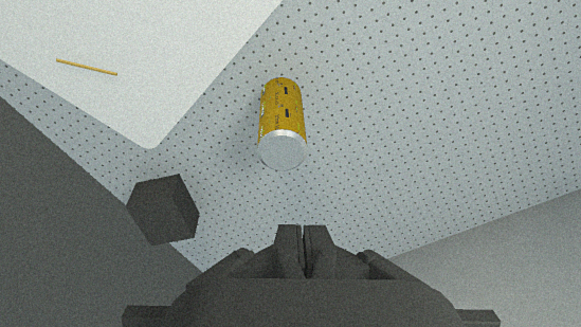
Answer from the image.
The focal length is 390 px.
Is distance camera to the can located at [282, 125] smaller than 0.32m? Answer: No
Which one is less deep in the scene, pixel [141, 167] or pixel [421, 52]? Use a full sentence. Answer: Comparing pixel [141, 167] with pixel [421, 52], the nearer to the camera is pixel [421, 52].
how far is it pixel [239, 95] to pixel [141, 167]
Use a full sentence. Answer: The estimated distance from pixel [141, 167] to pixel [239, 95] is 0.195m.
